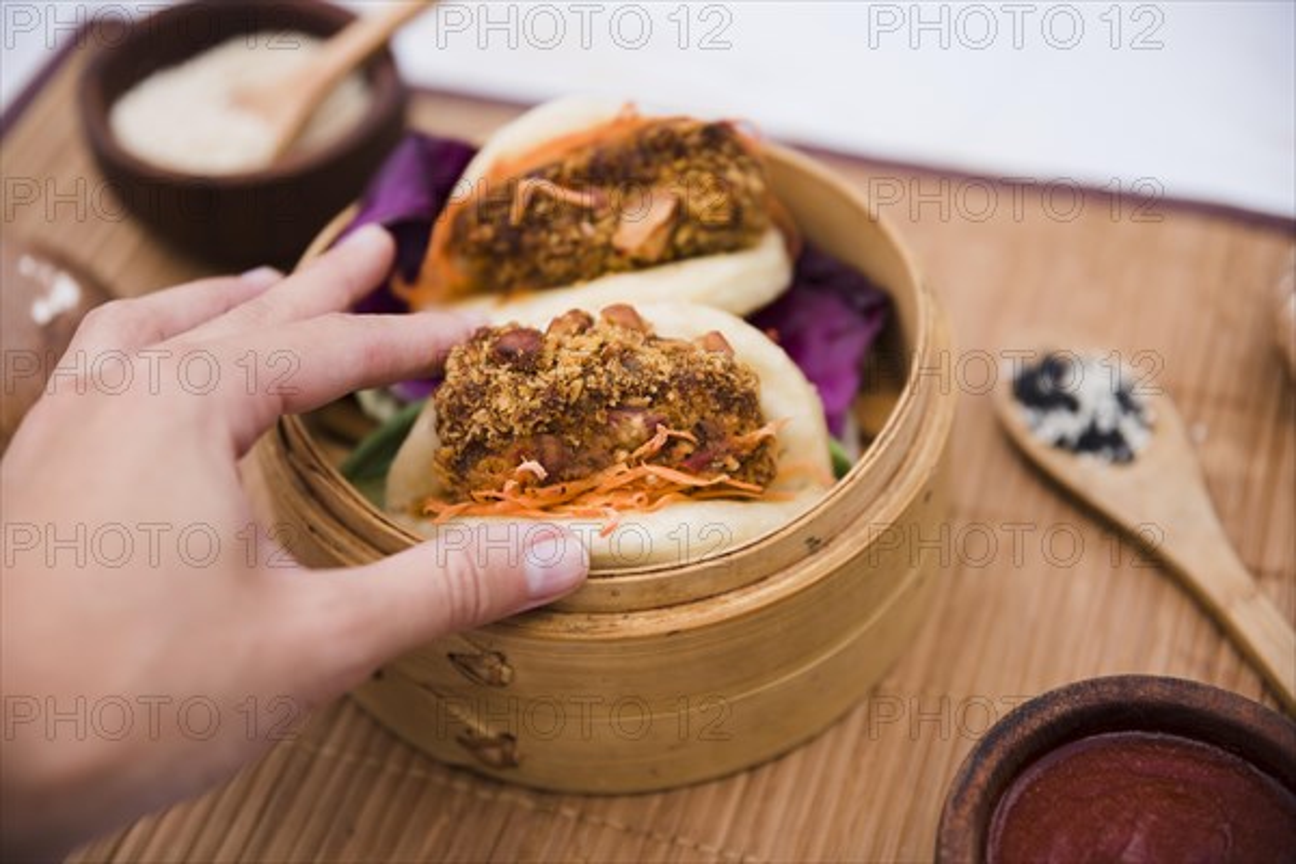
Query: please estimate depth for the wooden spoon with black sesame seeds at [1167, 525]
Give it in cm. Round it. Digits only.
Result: 60
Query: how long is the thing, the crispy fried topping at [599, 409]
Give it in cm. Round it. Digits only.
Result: 8
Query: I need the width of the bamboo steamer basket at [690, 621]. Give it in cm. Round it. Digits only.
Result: 16
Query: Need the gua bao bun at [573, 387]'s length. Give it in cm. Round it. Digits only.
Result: 10
